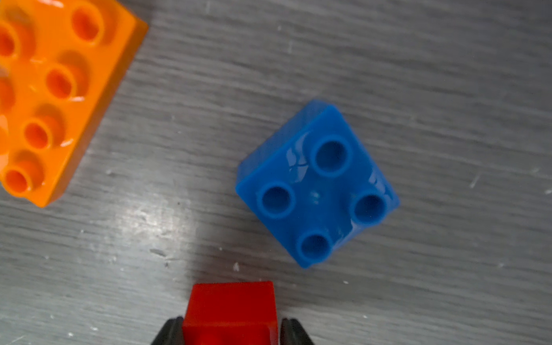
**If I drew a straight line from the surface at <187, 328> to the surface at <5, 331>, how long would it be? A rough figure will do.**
10 cm

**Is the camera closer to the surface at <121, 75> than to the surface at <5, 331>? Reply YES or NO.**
YES

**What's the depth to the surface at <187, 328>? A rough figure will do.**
8 cm

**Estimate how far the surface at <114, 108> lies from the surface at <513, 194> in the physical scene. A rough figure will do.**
13 cm

